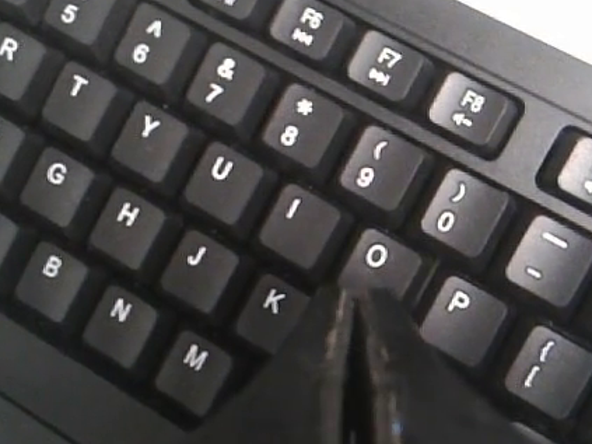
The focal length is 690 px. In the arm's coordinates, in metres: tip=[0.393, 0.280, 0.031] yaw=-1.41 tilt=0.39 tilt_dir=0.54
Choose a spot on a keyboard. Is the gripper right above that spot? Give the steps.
Keyboard: at (184, 114)
Where the gripper would land: (368, 345)
Error right in the image ≈ -0.043 m
Error up in the image ≈ 0.047 m
Image right, in the arm's axes = (cos(yaw), sin(yaw)) = (cos(-1.41), sin(-1.41)) = (0.160, -0.987)
Image up, in the arm's axes = (-sin(yaw), cos(yaw)) = (0.987, 0.160)
Move = error right * image right + error up * image up = -0.043 * (0.160, -0.987) + 0.047 * (0.987, 0.160) = (0.040, 0.050) m
New position = tip + move = (0.393, 0.280) + (0.040, 0.050) = (0.433, 0.330) m
Length of the move = sqrt(0.040^2 + 0.050^2) = 0.064 m
Lined up (within 0.02 m)? 0.064 >= 0.02, so no
